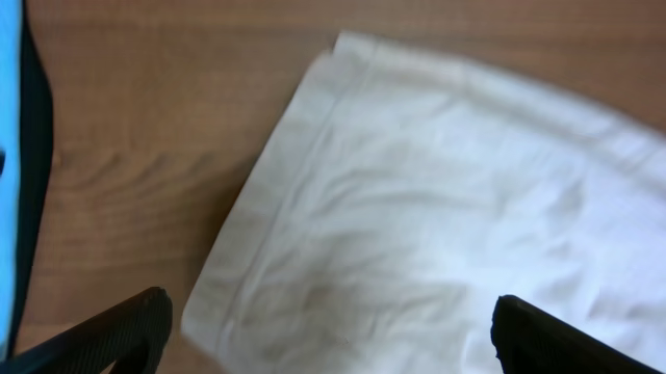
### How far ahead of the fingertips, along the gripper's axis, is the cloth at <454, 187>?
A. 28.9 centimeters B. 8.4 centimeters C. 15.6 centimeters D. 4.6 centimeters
C

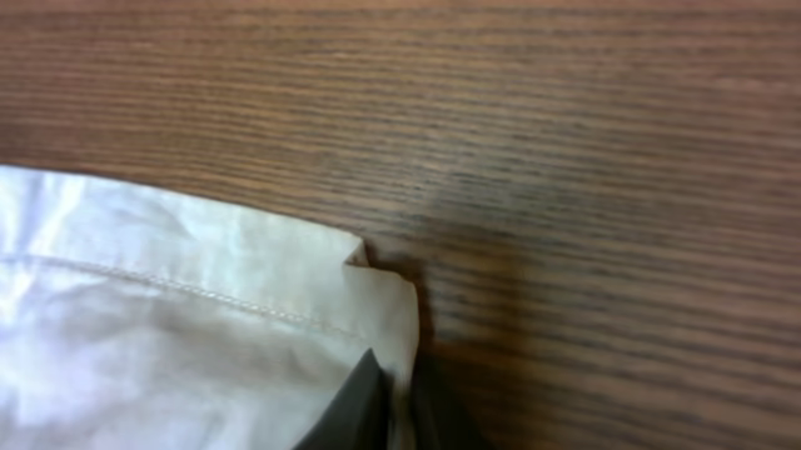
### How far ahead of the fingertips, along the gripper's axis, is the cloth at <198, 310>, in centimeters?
2.1 centimeters.

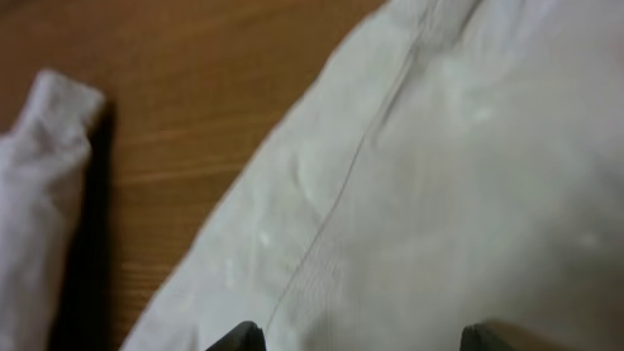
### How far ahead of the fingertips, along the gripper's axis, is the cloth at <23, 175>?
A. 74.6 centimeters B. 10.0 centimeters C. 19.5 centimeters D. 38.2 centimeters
B

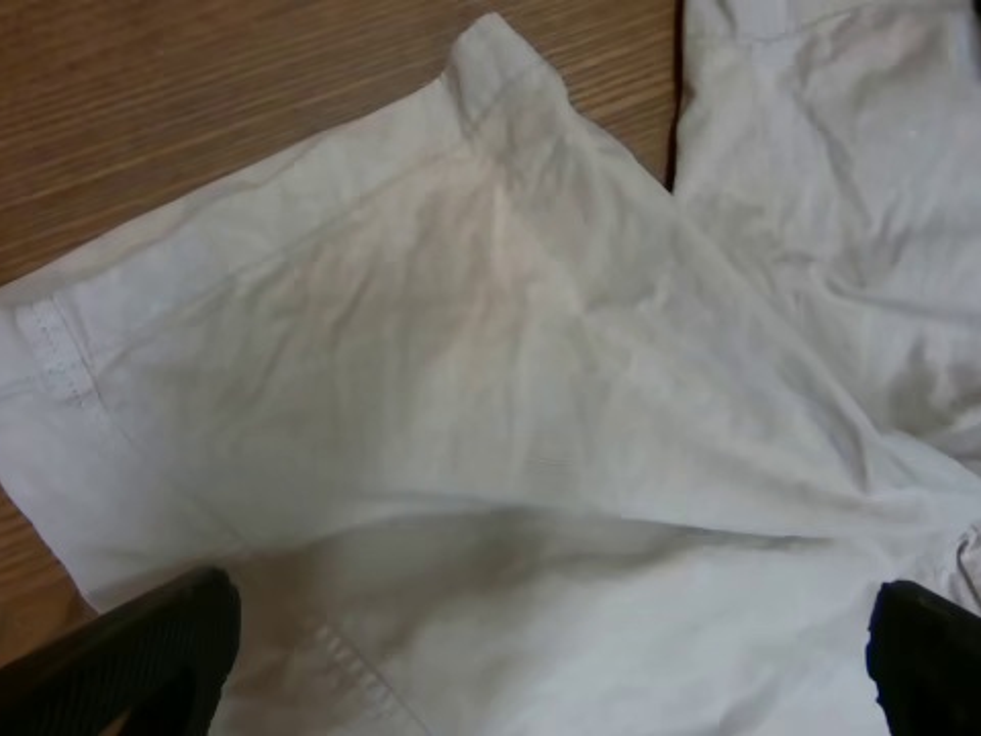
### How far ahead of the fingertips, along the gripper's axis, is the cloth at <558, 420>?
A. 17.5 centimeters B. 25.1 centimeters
A

